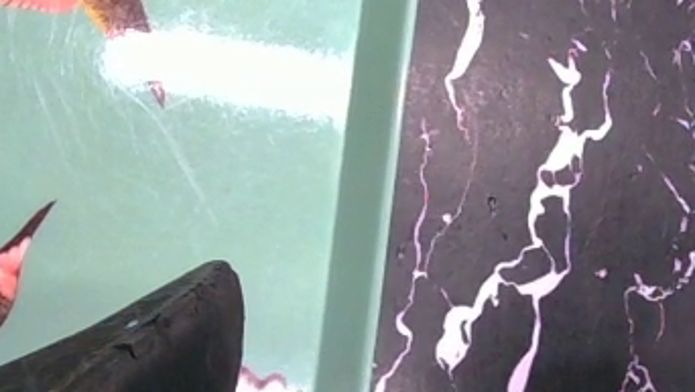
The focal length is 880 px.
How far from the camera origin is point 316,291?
0.859 ft

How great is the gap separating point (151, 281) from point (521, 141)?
0.122m

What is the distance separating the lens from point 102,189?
246mm

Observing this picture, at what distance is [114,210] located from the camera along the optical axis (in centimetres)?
24.6

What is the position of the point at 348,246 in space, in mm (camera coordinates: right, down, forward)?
(1, 15, 260)

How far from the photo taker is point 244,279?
25.7cm

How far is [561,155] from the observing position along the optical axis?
28.8cm

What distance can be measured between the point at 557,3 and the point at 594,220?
75 millimetres

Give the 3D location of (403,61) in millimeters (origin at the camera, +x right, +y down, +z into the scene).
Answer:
(17, -39, 254)

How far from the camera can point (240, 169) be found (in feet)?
0.838

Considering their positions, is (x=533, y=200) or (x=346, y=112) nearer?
(x=346, y=112)

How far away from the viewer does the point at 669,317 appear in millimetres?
302

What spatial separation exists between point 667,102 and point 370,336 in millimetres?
136

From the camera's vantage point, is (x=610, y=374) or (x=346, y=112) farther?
(x=610, y=374)

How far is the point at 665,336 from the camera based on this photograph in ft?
0.990

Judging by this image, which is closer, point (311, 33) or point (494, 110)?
point (311, 33)

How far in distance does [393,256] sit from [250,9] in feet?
0.278

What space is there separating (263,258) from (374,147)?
0.045 m

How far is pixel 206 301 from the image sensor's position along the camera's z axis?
0.133 meters

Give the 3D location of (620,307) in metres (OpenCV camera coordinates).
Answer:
(0.095, 0.039, 0.296)

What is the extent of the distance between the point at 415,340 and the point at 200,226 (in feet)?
0.247
